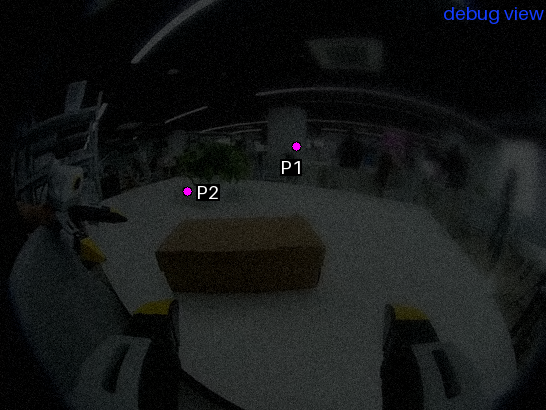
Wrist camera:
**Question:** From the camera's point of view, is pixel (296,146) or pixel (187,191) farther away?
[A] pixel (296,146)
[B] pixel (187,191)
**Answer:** A

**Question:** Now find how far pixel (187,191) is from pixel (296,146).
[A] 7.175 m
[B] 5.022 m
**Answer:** B

